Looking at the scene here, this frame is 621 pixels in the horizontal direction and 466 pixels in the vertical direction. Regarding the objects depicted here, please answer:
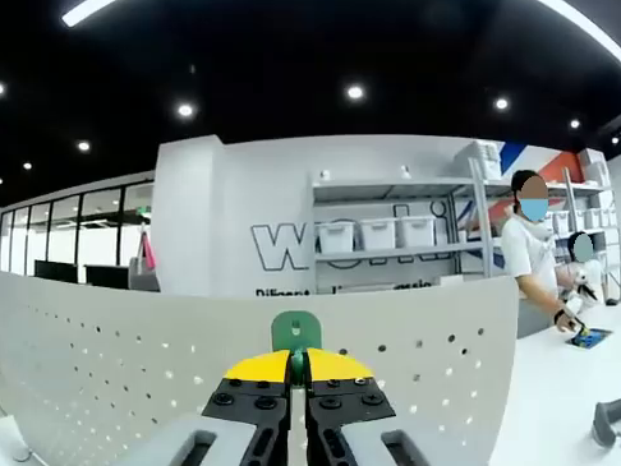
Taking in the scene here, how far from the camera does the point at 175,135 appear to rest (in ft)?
9.507

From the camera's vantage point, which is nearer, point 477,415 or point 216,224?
point 477,415

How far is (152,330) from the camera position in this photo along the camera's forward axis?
170 millimetres

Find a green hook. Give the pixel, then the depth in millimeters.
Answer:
(295, 330), 130 millimeters

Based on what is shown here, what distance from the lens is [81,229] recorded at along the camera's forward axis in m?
3.249

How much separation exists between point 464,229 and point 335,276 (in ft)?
4.713

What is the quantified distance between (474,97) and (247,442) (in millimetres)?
3310

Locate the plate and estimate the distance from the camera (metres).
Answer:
[115, 356], 0.168 metres

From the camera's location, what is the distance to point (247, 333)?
0.550 feet

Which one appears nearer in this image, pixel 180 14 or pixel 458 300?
pixel 458 300

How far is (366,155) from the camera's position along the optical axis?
274.8 centimetres

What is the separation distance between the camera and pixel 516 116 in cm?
247.9

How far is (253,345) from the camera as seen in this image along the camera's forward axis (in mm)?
166

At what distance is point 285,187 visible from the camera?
2707 mm

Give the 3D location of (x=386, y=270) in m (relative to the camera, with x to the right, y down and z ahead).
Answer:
(0.739, 0.362, 2.544)

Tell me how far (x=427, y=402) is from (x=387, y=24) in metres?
2.363

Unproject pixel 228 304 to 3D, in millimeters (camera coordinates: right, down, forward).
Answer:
(-55, 48, 171)

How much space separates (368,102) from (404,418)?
2.931 meters

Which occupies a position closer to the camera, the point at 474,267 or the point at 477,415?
the point at 477,415
